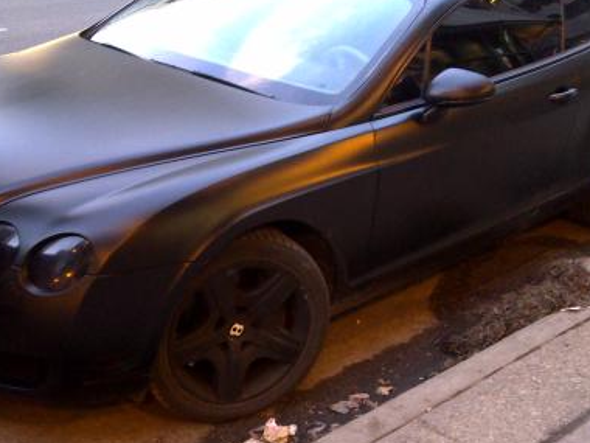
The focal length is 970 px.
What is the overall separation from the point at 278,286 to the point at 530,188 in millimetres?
1746

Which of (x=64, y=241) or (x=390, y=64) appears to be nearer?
(x=64, y=241)

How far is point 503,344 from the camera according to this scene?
3.78 metres

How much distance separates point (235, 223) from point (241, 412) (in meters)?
0.73

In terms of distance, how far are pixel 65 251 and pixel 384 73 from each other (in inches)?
59.3

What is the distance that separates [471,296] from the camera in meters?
4.72

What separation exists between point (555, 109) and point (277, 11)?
139 centimetres

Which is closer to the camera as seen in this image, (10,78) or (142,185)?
(142,185)

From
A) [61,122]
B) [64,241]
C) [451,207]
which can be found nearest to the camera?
[64,241]

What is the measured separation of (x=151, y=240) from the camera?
295cm

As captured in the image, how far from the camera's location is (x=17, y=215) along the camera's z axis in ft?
9.62

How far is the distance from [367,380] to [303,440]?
21.8 inches

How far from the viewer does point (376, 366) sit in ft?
13.2

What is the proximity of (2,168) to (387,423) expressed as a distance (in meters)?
1.50

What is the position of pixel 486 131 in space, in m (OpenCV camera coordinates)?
(0.81, -0.38, 4.16)

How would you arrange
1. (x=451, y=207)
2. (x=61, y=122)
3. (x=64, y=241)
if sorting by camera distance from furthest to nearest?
(x=451, y=207), (x=61, y=122), (x=64, y=241)

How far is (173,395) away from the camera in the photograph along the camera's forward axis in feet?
10.6

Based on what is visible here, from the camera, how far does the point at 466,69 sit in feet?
13.5

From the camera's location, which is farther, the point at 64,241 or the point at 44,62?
the point at 44,62

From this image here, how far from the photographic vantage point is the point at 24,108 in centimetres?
355

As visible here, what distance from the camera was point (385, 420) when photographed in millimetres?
3184

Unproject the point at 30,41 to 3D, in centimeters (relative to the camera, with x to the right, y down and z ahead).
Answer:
(-276, -188, 992)

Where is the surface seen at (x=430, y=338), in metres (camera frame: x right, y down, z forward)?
(0.59, 0.51, 4.28)
